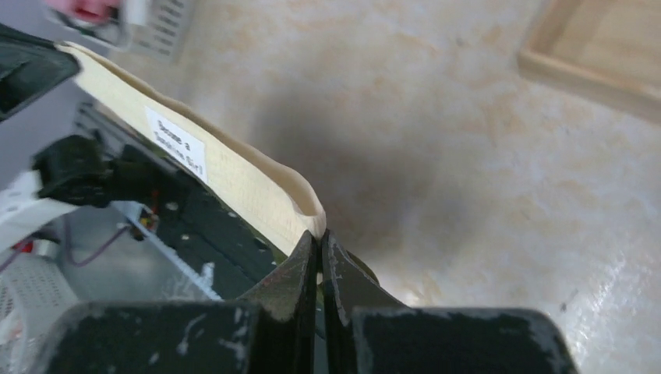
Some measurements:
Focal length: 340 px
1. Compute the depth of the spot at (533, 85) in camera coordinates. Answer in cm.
28.3 centimeters
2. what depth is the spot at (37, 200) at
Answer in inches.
17.0 inches
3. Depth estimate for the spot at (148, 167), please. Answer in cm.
54.1 centimeters
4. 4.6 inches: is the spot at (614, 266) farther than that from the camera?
yes
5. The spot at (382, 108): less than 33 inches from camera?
yes
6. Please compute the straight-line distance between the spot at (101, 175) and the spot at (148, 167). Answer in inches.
3.7 inches
